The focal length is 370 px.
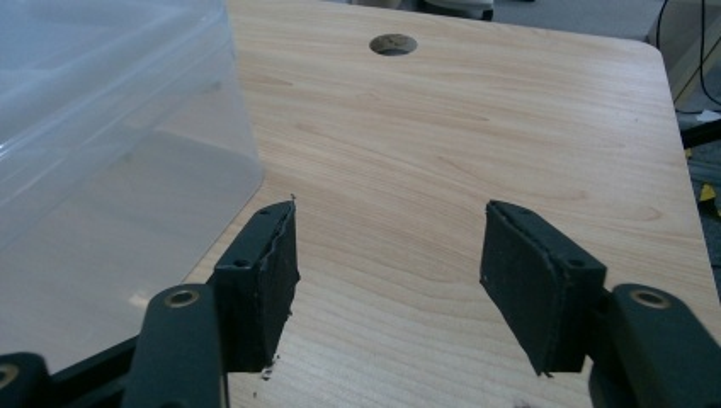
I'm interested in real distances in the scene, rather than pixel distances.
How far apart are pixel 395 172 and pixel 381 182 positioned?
14mm

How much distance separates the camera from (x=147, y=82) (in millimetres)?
148

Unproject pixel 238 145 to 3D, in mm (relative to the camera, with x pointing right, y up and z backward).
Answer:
(-73, 35, -223)

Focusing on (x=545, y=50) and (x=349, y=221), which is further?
(x=545, y=50)

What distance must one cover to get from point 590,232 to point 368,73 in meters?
0.230

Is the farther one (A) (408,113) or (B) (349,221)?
(A) (408,113)

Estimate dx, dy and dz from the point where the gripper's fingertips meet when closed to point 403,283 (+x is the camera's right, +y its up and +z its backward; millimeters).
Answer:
(15, -37, -90)

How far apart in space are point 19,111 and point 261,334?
109 mm

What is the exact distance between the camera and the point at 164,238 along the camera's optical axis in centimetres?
18.8

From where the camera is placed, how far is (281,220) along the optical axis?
0.091 metres

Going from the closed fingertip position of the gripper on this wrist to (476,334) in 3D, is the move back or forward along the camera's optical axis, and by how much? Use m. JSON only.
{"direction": "forward", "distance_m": 0.070}

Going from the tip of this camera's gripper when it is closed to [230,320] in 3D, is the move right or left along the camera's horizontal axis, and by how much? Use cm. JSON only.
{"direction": "left", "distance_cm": 3.4}

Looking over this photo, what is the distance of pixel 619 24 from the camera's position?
162.0 centimetres

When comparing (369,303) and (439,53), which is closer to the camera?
(369,303)

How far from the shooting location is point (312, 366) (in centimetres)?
17.5

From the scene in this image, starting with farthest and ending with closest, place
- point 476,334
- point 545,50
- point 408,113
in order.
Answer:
point 545,50 → point 408,113 → point 476,334

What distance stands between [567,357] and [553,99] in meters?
0.291

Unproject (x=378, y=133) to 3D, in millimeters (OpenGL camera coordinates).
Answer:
(15, 55, -289)

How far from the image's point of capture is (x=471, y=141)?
27.7 centimetres

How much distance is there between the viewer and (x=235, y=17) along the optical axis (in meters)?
0.450

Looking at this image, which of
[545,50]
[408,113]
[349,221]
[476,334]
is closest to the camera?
[476,334]

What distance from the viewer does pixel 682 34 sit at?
3.815ft

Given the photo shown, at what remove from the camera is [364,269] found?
0.209 m

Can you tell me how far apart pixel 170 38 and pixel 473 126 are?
0.216 meters

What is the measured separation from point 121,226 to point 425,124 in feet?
0.713

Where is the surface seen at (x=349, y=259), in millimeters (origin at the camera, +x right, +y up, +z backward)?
(-6, -32, -214)

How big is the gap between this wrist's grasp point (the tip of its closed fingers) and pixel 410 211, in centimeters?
12.5
